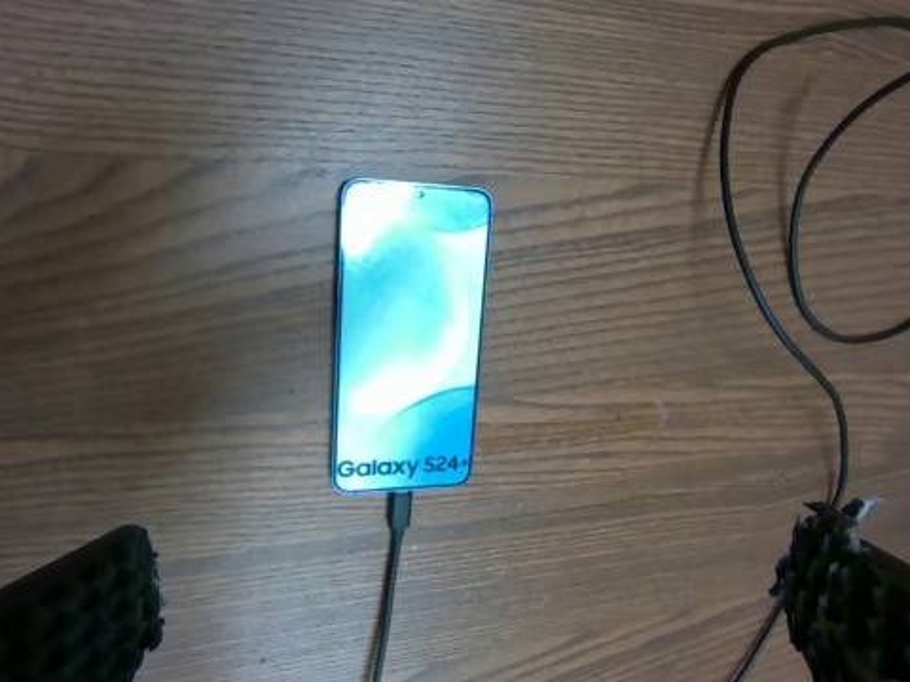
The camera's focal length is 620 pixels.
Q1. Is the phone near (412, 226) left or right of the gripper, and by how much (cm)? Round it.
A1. Left 2 cm

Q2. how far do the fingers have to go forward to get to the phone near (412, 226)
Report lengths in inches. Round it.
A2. About 9 in

